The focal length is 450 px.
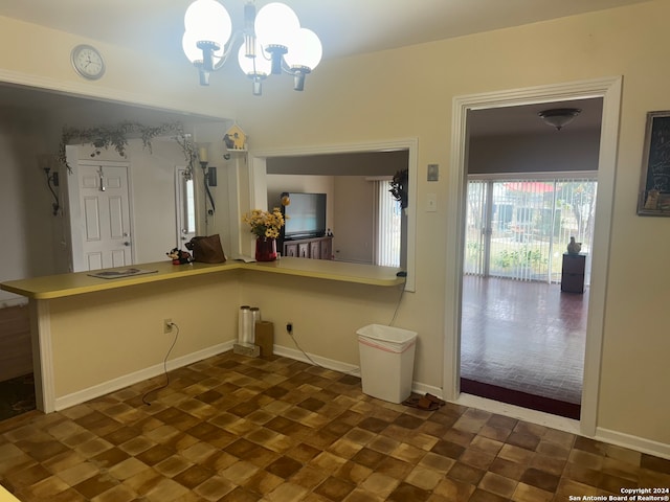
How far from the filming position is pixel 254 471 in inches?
96.7

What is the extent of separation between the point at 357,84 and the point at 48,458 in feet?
10.5

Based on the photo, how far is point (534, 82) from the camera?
9.12 feet

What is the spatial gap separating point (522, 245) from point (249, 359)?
20.6 feet

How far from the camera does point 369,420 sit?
3.02 meters

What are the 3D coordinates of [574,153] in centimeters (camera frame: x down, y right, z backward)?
(-151, 369, -694)

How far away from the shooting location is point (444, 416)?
121 inches

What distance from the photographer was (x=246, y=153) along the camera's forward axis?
13.7 ft

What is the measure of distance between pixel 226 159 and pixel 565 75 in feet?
9.52

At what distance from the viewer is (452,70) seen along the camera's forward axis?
306 cm

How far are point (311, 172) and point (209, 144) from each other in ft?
5.89

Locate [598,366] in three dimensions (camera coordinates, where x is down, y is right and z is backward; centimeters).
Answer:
(70, 160, -273)

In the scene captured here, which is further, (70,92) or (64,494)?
(70,92)

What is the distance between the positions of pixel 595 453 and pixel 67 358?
348 centimetres

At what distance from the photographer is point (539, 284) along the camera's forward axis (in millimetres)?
8078

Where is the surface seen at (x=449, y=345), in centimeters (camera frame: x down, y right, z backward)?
(68, 83, -326)

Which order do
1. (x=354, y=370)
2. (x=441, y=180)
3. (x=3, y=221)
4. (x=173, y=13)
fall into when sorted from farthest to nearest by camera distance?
(x=3, y=221)
(x=354, y=370)
(x=441, y=180)
(x=173, y=13)

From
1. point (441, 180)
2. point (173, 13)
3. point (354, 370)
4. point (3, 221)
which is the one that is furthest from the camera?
point (3, 221)

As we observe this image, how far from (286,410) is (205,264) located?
1539mm

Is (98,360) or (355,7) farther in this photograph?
(98,360)

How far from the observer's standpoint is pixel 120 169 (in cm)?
631

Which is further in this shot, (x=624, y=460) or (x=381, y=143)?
(x=381, y=143)

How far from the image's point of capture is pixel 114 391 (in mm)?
3430
